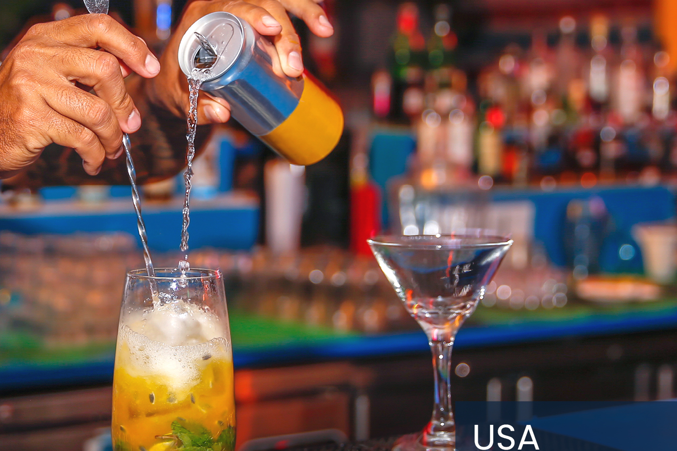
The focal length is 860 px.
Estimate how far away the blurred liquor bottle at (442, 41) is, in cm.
328.3
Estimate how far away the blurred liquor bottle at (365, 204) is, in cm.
296.1
